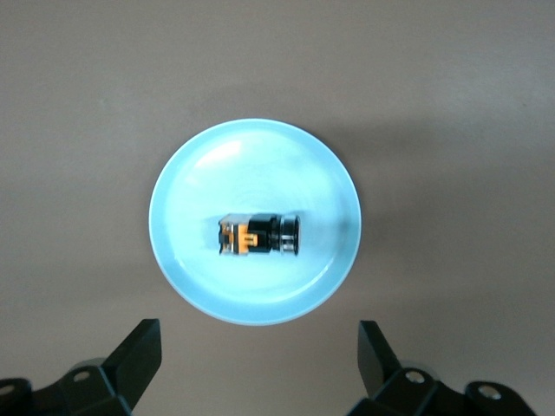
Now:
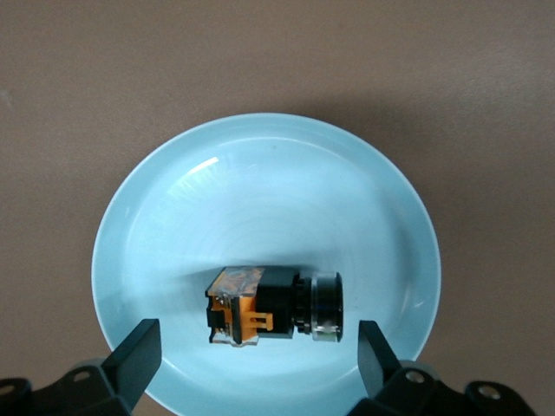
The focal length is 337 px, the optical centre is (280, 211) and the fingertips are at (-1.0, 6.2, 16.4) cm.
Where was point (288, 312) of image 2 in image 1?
[266, 236]
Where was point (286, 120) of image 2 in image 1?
[270, 124]
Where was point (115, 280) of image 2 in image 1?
[163, 218]
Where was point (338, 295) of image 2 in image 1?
[296, 227]
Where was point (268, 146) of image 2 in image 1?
[259, 139]
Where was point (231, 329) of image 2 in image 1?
[233, 245]
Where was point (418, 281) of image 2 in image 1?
[349, 227]
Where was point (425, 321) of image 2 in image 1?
[352, 252]
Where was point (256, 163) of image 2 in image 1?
[252, 149]
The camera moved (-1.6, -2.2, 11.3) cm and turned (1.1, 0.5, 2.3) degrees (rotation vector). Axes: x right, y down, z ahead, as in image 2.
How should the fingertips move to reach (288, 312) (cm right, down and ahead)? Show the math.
Match in image 1: (266, 236)
Lens distortion: small
Corrected for the turn = (266, 236) rotated by (-1.1, -0.5, -2.3) degrees = (264, 243)
Parallax in y = 243 - 312 = -69 px
Pixels from centre = 243 - 211 = 32 px
Depth = (focal length * move down - pixels from centre * move ahead) / parallax = (337 * (-2.2) - 32 * 11.3) / (-69) = (-741.4 - 361.6) / (-69) = -1103 / (-69) = 16.0 cm
Right of the camera = (x - centre x) * depth / focal length = (288 - 280) * 16.0 / 337 = 0.4 cm
Down from the camera = (y - centre y) * depth / focal length = (312 - 211) * 16.0 / 337 = 4.8 cm
From the fingertips = (right, down, depth) - fingertips = (0.4, 4.8, 16.0) - (-1.0, 6.2, 16.4) = (1.4, -1.4, -0.4) cm
Between the fingers? maybe
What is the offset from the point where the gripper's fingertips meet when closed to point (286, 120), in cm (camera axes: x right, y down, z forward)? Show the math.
Match in image 1: (270, 124)
Lens distortion: small
Corrected for the turn = (270, 124) rotated by (-1.1, -0.5, -2.3) degrees = (264, 131)
Parallax in x = 264 - 286 = -22 px
Pixels from centre = 264 - 280 = -16 px
Depth = (focal length * move right - pixels from centre * move ahead) / parallax = (337 * (-1.6) - (-16) * 11.3) / (-22) = (-539.2 - (-180.8)) / (-22) = -358.4 / (-22) = 16.3 cm
Right of the camera = (x - centre x) * depth / focal length = (286 - 280) * 16.3 / 337 = 0.3 cm
Down from the camera = (y - centre y) * depth / focal length = (120 - 211) * 16.3 / 337 = -4.4 cm
From the fingertips = (right, down, depth) - fingertips = (0.3, -4.4, 16.3) - (-1.0, 6.2, 16.4) = (1.3, -10.6, -0.1) cm
Between the fingers? no
